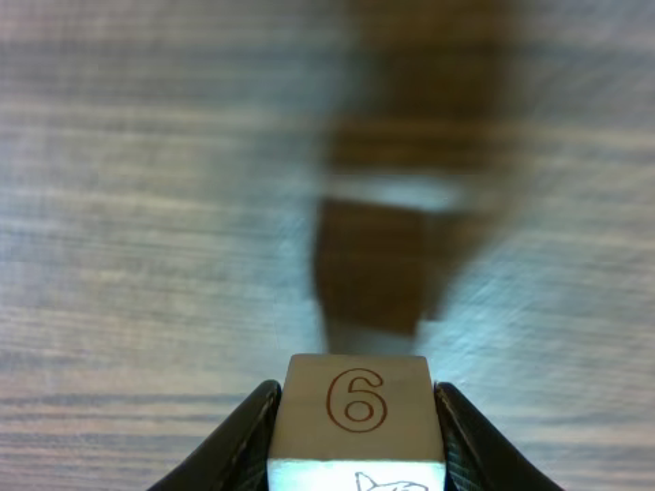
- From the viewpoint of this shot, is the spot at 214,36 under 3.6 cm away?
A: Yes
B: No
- B
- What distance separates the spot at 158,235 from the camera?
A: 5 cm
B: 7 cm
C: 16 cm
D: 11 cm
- D
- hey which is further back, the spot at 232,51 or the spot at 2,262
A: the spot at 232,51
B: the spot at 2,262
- B
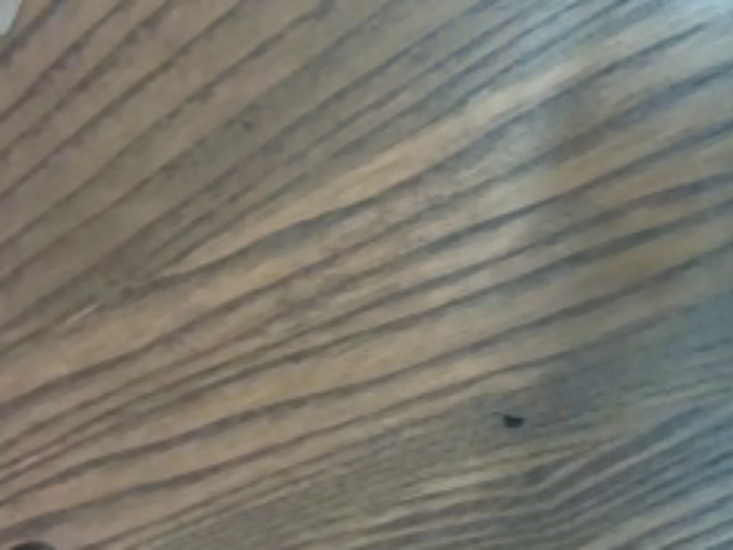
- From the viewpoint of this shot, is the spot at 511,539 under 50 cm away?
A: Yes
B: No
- A
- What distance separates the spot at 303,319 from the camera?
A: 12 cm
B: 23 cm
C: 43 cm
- B
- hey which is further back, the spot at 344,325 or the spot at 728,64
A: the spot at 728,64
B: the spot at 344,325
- B
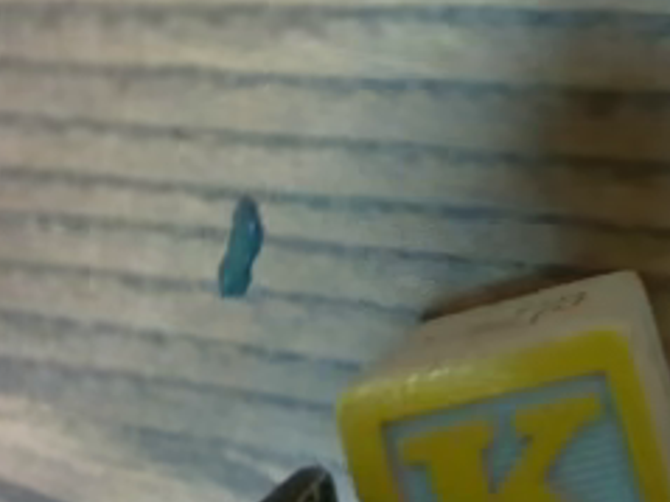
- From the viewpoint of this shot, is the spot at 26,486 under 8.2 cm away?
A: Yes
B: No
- B
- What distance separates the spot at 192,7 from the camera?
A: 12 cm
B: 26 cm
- A
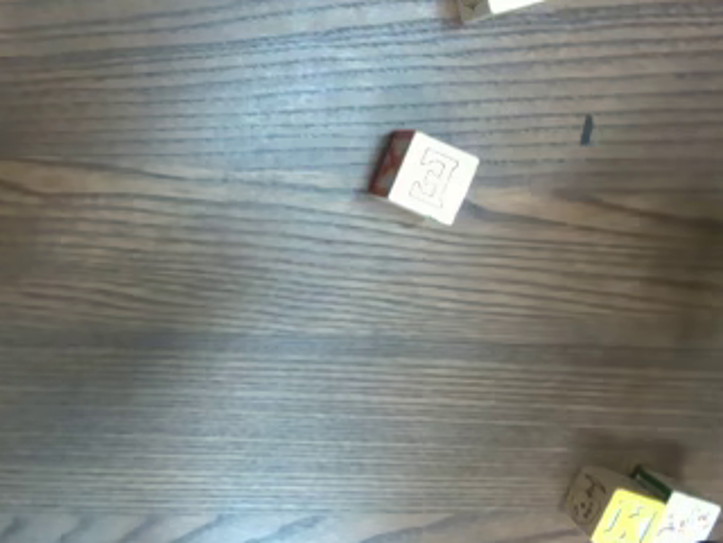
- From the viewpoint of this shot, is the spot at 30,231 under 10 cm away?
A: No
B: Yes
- A
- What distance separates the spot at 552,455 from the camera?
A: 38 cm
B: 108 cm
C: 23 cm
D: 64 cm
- A
